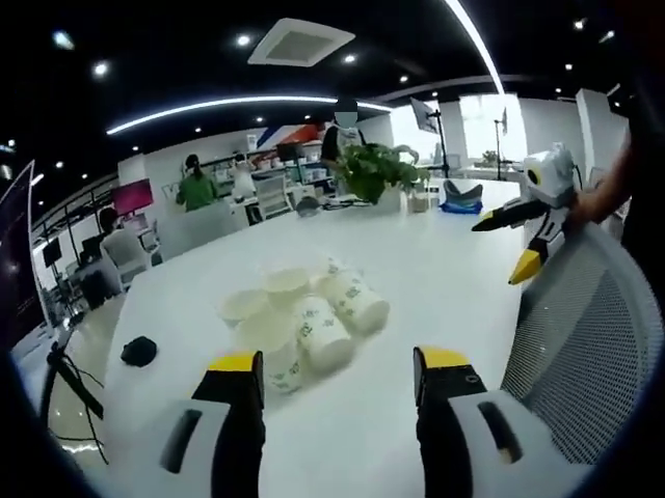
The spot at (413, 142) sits 514.9 cm from the camera.
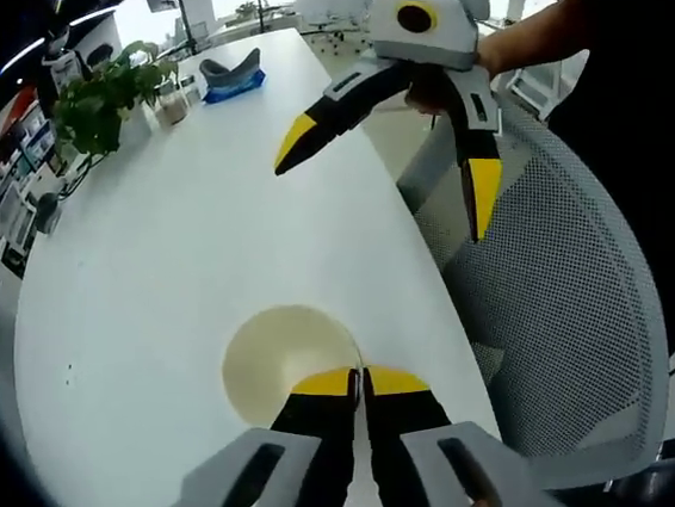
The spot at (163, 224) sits 32.4 cm from the camera.
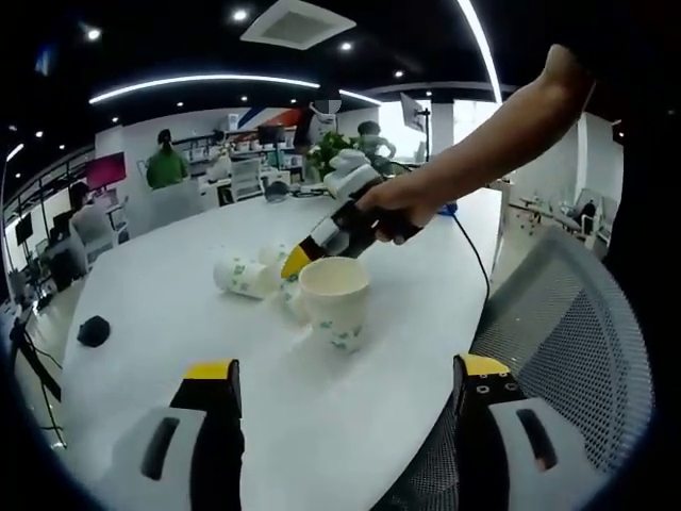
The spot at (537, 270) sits 23.5 cm from the camera.
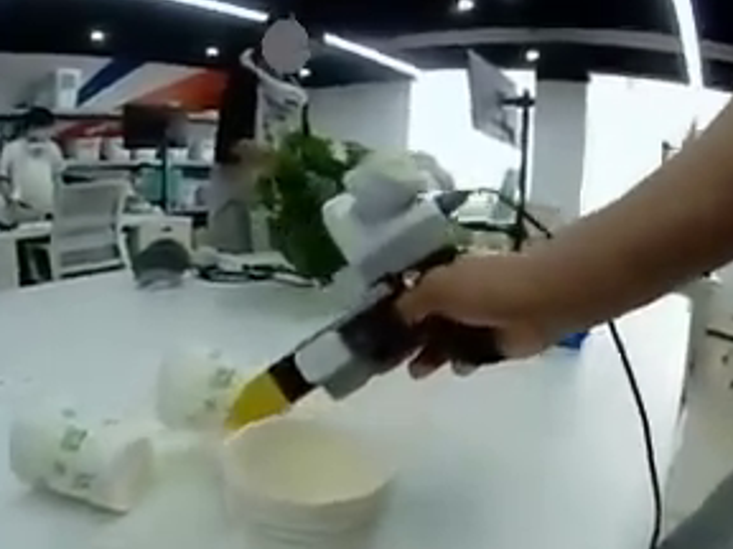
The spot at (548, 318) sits 30.2 cm from the camera.
